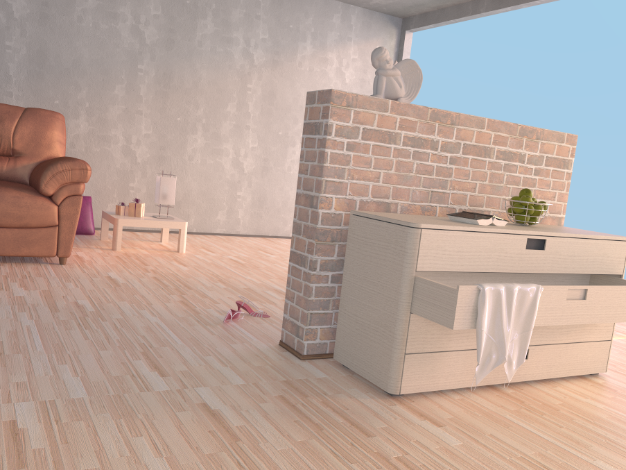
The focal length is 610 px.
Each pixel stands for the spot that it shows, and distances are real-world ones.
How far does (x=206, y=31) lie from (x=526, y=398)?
4624mm

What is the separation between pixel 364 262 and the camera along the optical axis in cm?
227

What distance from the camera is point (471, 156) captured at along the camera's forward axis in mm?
2703

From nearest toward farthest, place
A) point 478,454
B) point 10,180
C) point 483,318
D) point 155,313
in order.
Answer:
point 478,454 < point 483,318 < point 155,313 < point 10,180

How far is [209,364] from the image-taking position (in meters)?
2.26

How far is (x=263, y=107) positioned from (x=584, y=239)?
4188 millimetres

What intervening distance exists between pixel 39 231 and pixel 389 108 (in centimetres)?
234

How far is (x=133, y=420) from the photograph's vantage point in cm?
172

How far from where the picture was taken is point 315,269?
240cm

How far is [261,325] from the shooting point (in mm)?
2877

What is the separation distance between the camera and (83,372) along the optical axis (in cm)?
204

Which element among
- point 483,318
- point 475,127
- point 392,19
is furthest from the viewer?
point 392,19

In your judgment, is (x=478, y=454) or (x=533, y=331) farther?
(x=533, y=331)

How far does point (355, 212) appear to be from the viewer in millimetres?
2339

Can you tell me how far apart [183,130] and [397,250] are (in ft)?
13.4

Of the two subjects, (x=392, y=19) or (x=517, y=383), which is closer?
(x=517, y=383)

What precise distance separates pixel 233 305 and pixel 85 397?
140 cm

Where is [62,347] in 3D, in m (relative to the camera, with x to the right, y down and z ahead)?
(-0.93, 0.42, 2.27)

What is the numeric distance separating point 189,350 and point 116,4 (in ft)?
13.1

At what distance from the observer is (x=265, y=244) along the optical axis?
19.1ft

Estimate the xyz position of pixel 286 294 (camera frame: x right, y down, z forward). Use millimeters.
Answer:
(-110, 247, 2574)

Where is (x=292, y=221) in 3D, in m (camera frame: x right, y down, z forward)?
(-0.22, -0.14, 6.46)
